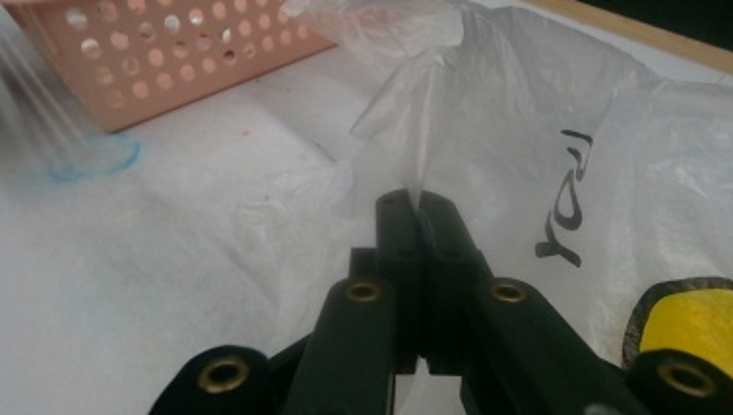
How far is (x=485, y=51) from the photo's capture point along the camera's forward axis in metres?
0.161

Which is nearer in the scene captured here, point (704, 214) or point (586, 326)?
point (586, 326)

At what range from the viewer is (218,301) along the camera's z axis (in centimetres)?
17.8

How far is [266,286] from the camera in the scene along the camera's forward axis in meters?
0.183

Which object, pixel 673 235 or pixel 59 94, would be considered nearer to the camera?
pixel 673 235

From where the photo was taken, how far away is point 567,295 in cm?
16.7

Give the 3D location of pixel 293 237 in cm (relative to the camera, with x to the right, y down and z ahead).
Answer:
(-3.4, 1.4, 20.2)

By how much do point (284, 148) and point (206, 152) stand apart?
45 millimetres

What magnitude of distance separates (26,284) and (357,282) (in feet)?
0.609

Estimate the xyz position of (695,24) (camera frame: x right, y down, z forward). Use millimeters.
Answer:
(1083, -604, 1358)

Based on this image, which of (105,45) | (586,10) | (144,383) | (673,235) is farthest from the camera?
(586,10)

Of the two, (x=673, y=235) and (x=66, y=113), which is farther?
(x=66, y=113)

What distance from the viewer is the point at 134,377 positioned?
0.157 metres

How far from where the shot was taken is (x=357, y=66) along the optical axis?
317mm

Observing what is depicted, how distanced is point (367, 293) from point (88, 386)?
0.141 meters

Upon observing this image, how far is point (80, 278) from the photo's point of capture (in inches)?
7.39

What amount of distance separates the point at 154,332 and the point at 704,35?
1784 mm

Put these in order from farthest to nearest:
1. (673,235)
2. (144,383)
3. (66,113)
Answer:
(66,113)
(673,235)
(144,383)

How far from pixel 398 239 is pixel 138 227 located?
168mm

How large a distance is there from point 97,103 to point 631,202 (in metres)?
0.284

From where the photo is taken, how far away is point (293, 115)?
0.901 feet

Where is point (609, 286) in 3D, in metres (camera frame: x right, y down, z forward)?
(0.100, 0.032, 0.169)

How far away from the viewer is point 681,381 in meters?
0.054
